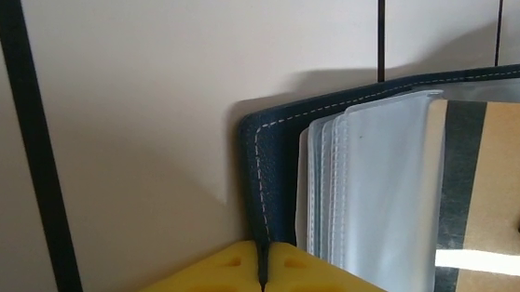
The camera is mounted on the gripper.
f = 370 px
Where would the tan-gold credit card at pixel (498, 201) land, top or bottom, once the image is given a quarter-turn counterclockwise?
=> top
Do you agree or disagree: the gripper isn't to the right of the tan-gold credit card at pixel (498, 201) in the wrist camera image.
=> agree
